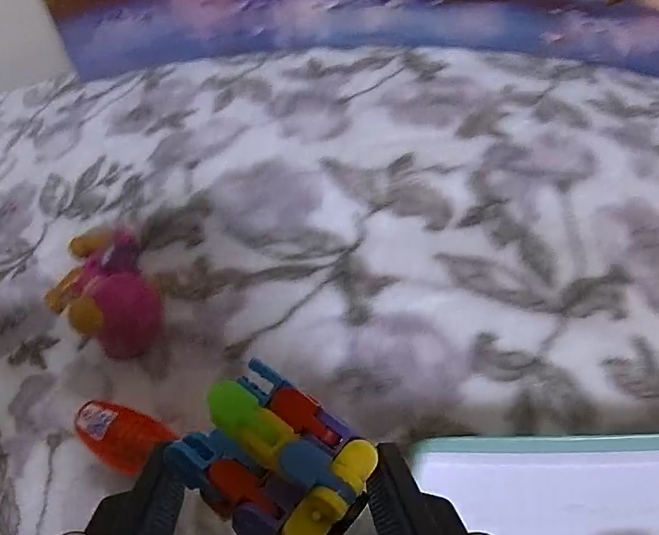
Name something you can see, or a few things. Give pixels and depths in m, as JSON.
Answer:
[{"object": "bedspread", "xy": [418, 244], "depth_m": 0.231}]

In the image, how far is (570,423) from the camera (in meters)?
0.17

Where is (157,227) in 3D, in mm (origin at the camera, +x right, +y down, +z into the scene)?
(-93, -23, 250)

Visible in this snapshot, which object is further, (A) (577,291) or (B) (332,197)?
(B) (332,197)

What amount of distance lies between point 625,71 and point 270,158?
0.28 meters

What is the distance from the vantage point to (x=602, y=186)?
0.24 metres

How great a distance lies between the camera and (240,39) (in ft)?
1.14

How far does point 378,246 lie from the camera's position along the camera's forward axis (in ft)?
0.77

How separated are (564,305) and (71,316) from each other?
22.4 centimetres

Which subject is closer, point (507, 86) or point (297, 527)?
point (297, 527)

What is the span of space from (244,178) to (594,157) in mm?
202

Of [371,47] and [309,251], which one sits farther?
[371,47]

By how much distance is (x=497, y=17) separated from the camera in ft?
0.97

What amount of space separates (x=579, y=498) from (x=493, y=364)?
0.07m

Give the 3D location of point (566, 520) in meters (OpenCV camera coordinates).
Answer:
(0.095, 0.093, 0.151)

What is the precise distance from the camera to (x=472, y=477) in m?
0.17

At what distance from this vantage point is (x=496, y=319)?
7.93 inches

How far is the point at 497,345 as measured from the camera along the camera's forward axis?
7.69 inches
